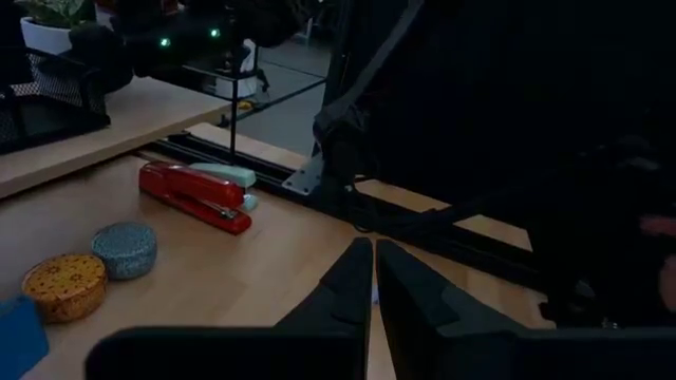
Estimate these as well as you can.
Q: To pick up the red stapler at 207,196, how wide is it across, in cm? Round it. Just the number.
A: 6
Q: Compute the depth of the red stapler at 207,196 in camera coordinates. Give it in cm. Round it. Just the number.
A: 48
